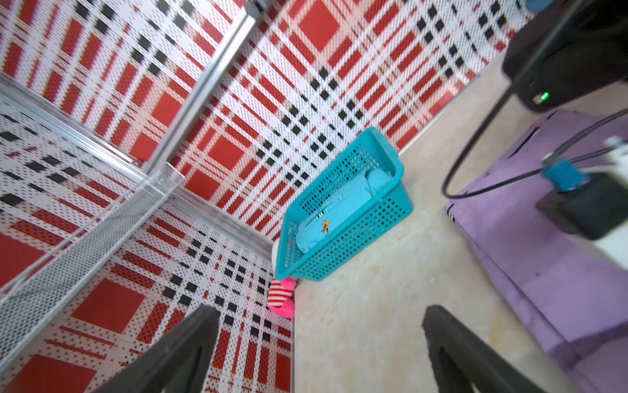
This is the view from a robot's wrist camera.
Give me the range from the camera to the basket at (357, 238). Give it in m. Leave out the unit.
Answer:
0.452
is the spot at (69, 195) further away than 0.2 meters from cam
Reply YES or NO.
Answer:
YES
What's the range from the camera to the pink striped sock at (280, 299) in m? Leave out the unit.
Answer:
0.563
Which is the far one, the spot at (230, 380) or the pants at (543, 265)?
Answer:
spot at (230, 380)
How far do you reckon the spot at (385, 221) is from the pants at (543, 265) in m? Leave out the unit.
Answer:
0.228
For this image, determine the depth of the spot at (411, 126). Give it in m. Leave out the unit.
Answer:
0.628
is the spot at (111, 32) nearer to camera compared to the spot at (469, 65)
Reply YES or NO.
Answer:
YES
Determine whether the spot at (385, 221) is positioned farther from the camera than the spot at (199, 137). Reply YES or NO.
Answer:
NO
